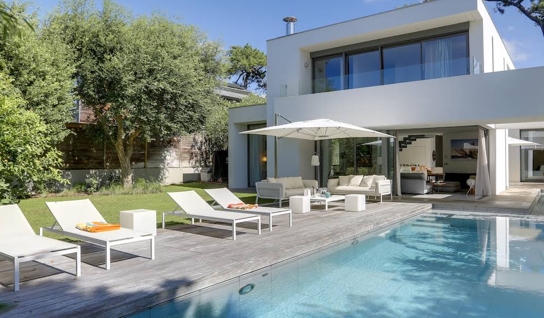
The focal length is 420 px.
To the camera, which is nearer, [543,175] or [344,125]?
[344,125]

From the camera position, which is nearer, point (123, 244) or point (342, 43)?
point (123, 244)

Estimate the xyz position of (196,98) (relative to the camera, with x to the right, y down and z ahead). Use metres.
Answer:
(-2.93, -2.32, 16.46)

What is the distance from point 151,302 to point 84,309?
67 cm

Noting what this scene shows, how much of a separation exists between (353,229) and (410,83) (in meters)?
6.81

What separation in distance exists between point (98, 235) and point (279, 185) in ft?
22.1

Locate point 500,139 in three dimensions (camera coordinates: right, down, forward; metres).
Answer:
(9.27, -0.76, 17.42)

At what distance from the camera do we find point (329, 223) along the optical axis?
29.0 feet

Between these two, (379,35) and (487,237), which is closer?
(487,237)

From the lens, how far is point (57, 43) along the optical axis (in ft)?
46.4

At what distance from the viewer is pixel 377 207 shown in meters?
11.8

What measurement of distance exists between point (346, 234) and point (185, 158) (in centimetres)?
1496

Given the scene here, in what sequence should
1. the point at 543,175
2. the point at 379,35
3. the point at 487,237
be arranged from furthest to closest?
the point at 543,175, the point at 379,35, the point at 487,237

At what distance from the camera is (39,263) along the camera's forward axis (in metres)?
5.42

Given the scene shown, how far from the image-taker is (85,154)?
17.3 m

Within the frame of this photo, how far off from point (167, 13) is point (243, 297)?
15.4 m

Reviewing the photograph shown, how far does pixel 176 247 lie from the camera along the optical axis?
6372 mm

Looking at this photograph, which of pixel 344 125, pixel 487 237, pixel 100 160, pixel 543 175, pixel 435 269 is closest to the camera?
pixel 435 269

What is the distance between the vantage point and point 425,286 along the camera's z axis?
5.37 m

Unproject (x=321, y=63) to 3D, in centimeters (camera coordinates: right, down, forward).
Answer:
(189, -362, 1640)

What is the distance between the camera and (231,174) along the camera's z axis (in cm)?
1898

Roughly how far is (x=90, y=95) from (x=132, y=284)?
12486 millimetres

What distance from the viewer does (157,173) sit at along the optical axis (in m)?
19.9
